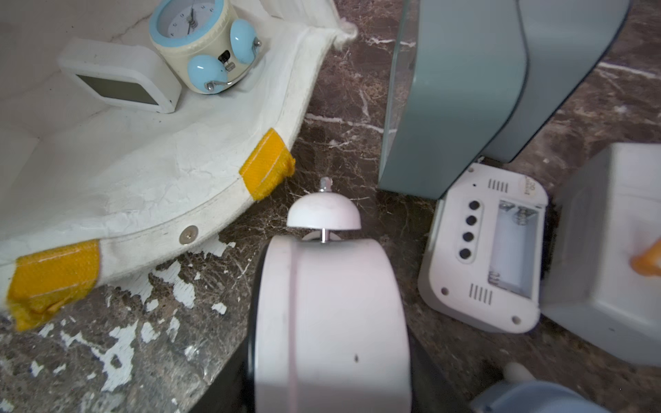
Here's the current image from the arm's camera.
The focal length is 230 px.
Question: Estimate how far from the lens the white twin-bell alarm clock at (x=332, y=303) is. Report lengths in cm. Digits only.
Answer: 7.8

Question: depth from camera for the blue-and-cream bell clock at (x=203, y=46)
Report lengths in cm. Digits only.
Answer: 20.5

Question: Compared with the white digital clock at (x=122, y=80), is the spot at pixel (x=354, y=20) closer to the camera?
Answer: No.

Question: Work out how far the spot at pixel (x=106, y=111) is from the camera's viewpoint. Report lengths in cm. Digits only.
Answer: 25.6

